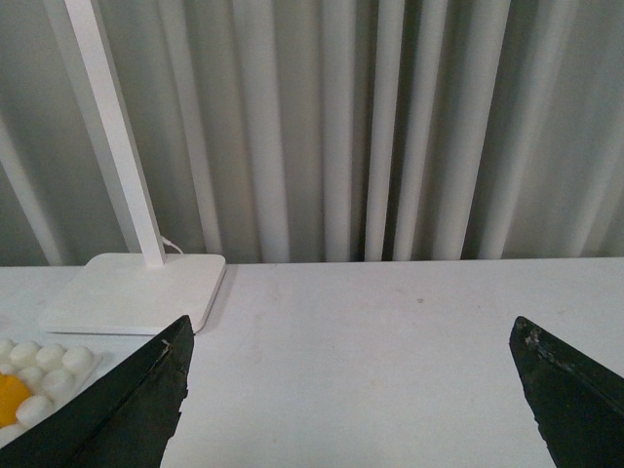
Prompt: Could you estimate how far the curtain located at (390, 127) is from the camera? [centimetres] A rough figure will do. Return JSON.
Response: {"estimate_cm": 52}

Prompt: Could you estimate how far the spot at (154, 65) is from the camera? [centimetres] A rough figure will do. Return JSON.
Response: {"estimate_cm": 52}

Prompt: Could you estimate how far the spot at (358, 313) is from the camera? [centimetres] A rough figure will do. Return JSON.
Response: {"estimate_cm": 50}

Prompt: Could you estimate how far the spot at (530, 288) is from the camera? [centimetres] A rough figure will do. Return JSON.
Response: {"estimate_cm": 55}

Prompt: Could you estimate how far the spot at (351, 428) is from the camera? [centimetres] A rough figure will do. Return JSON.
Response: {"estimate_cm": 36}

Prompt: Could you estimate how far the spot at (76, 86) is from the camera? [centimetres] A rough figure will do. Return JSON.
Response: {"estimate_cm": 51}

